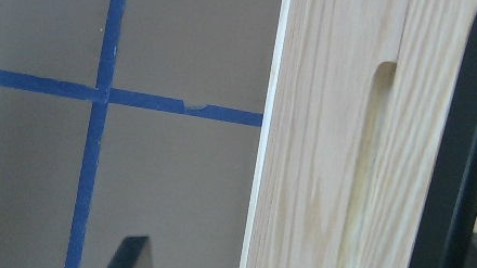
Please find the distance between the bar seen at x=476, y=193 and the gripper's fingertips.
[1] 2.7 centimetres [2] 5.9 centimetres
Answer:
2
